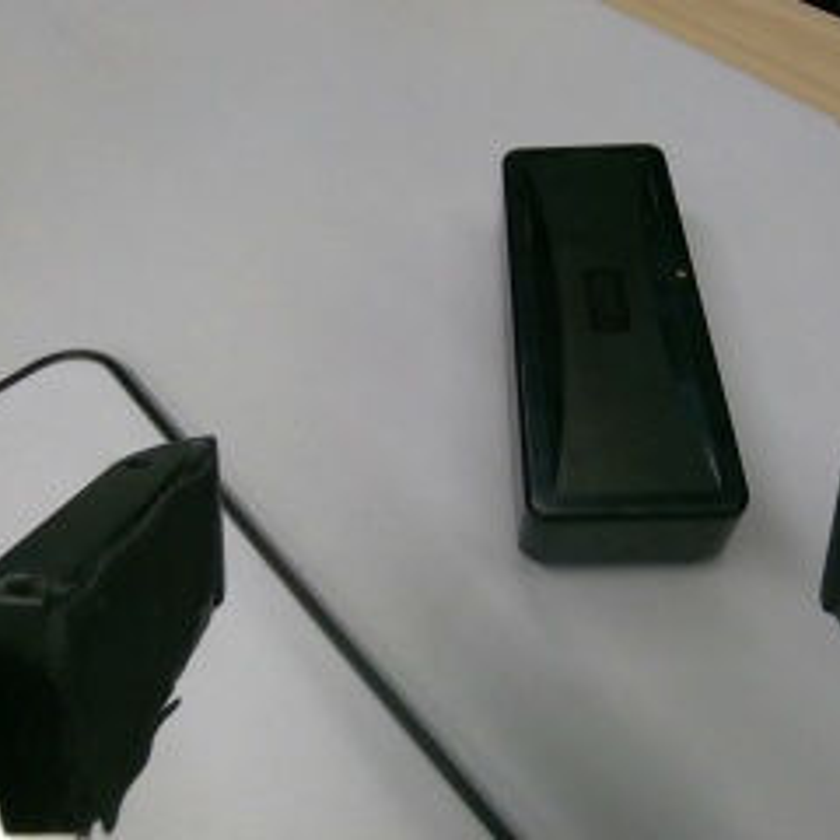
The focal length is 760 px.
Am I right that the black eraser is wider than 7 cm? True or false?
false
